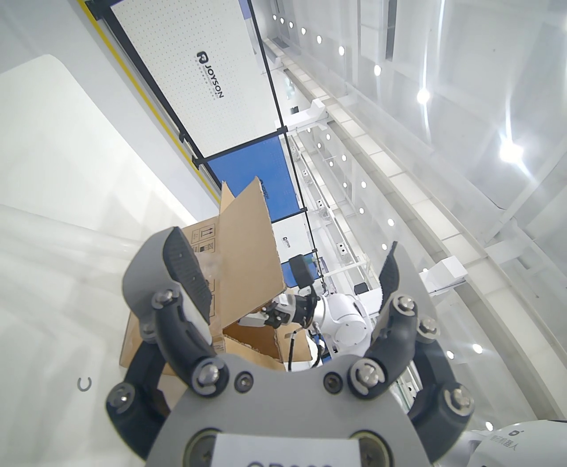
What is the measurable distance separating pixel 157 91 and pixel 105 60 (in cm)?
51.9

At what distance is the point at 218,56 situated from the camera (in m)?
1.799

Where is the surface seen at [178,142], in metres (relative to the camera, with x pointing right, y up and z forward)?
(-1.164, 0.968, 2.182)

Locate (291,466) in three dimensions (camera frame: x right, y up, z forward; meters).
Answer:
(0.000, -0.052, 0.043)

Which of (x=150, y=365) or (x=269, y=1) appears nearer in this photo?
(x=150, y=365)

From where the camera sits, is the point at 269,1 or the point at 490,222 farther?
the point at 269,1

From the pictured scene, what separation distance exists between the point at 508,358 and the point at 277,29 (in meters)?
12.115

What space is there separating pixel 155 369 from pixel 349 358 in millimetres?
70

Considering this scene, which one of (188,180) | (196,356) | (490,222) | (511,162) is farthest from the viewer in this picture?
(490,222)

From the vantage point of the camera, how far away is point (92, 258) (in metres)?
0.301

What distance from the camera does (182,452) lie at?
0.047 metres

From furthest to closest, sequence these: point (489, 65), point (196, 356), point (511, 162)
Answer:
point (511, 162) > point (489, 65) > point (196, 356)

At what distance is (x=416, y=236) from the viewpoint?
5.121 meters

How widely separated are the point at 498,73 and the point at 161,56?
15.328ft

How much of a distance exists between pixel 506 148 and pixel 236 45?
4.509 m

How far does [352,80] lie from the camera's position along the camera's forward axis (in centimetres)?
612.2

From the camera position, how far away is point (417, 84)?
4.399 metres

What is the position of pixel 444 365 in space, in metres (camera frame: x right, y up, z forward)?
(0.056, -0.047, 0.072)

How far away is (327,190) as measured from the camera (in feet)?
25.486

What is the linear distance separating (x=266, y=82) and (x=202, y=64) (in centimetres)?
59.7

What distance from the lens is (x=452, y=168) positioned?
4.422m

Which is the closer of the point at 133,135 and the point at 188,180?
the point at 133,135

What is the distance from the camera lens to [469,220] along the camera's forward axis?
14.526 feet
